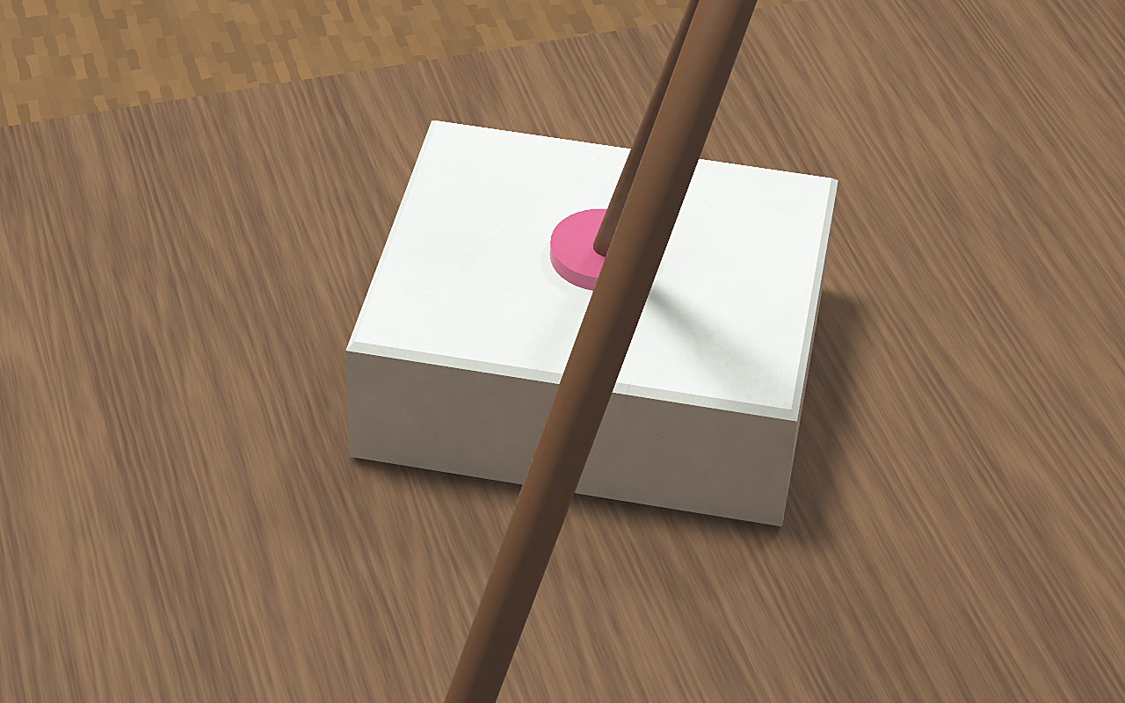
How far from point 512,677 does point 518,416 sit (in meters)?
0.073

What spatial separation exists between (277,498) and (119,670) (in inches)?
2.82

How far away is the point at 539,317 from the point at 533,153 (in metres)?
0.072

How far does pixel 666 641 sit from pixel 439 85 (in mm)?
248

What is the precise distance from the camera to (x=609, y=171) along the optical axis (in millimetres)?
722

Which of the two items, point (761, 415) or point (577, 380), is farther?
point (761, 415)

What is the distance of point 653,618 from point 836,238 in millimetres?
169

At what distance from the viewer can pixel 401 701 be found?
24.92 inches

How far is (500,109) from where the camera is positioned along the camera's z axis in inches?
32.10

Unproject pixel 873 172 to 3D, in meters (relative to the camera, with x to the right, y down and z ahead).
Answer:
(0.100, -0.058, 0.798)

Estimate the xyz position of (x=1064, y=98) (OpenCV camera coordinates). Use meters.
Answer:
(0.169, -0.085, 0.831)

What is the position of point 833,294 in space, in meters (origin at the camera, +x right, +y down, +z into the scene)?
(0.083, -0.017, 0.754)

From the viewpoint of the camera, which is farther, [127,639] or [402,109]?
[402,109]

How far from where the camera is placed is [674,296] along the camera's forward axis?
0.683 m

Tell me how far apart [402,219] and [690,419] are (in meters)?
0.107

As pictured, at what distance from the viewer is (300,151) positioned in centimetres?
79.5

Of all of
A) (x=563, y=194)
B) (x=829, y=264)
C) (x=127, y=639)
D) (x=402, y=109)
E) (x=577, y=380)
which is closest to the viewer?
(x=577, y=380)

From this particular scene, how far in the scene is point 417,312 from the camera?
675mm

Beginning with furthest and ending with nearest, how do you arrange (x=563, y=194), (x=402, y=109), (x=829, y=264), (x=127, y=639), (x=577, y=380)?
(x=402, y=109) → (x=829, y=264) → (x=563, y=194) → (x=127, y=639) → (x=577, y=380)

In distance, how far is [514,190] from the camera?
715 millimetres

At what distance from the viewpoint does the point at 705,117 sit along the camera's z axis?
1.154ft

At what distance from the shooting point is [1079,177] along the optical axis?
80.0 cm
